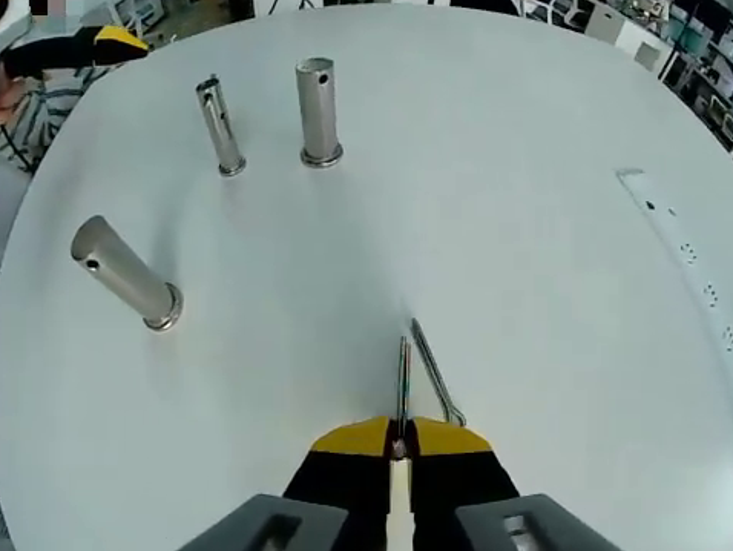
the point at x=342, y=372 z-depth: 13.3cm
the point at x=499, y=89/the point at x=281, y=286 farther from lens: the point at x=499, y=89
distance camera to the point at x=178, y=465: 10.8cm
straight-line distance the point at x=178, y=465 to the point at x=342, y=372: 8.9cm
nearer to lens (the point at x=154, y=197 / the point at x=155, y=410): the point at x=155, y=410
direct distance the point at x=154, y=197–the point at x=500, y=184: 22.7cm
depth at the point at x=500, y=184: 18.8cm
